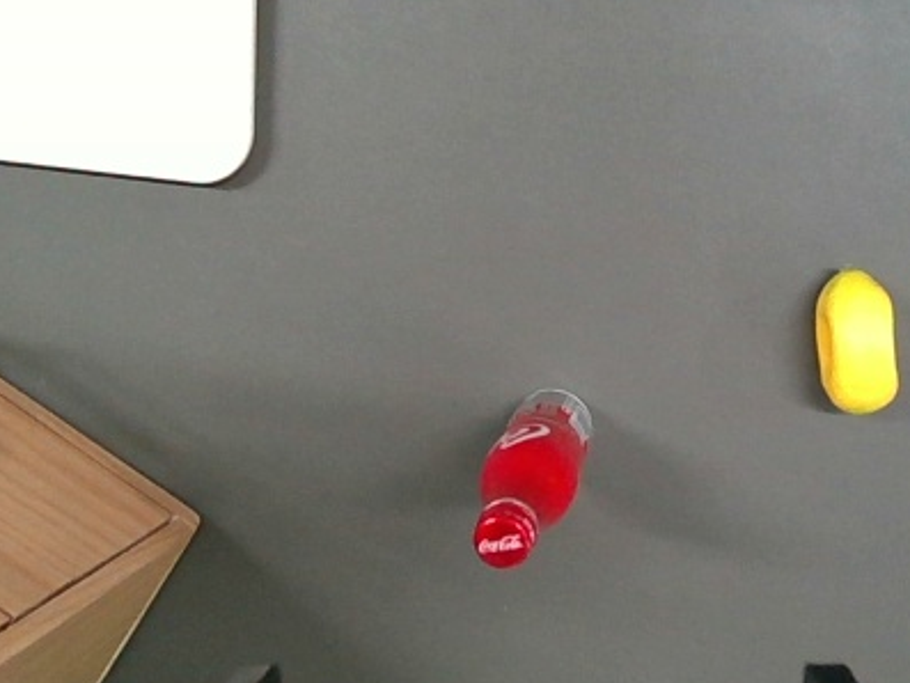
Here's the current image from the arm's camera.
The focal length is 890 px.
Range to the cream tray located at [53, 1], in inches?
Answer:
21.2 inches.
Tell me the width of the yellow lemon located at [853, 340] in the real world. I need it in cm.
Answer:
4.8 centimeters.
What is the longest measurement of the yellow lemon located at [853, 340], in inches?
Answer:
3.3 inches.
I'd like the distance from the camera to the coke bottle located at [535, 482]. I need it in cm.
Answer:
44.2 centimeters.
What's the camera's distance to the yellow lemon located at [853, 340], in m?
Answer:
0.502 meters.
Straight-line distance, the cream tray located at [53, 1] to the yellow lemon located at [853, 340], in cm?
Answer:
52.5 centimeters.
